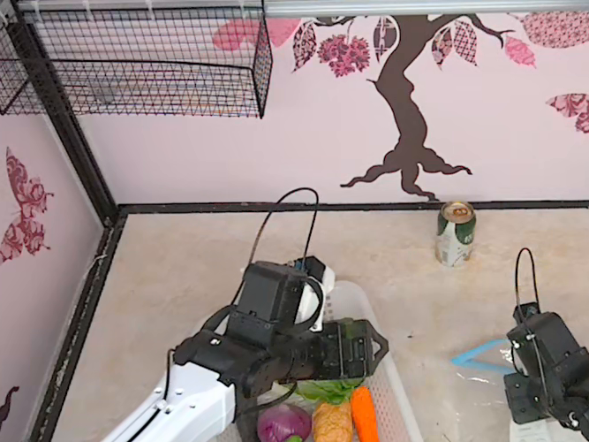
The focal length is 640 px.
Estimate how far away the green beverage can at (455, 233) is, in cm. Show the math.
True size: about 12.3 cm
Edges: (450, 267), (460, 199)
Size in the image = sqrt((460 - 450)^2 + (267 - 199)^2) = 69 px
Distance = focal length * true size / size in the image = 640 * 12.3 / 69 = 114.1 cm
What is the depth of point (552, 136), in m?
1.177
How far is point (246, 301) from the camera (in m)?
0.651
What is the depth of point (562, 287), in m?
1.117
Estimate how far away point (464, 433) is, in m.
0.938
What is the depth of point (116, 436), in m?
0.501
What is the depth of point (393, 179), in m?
1.236
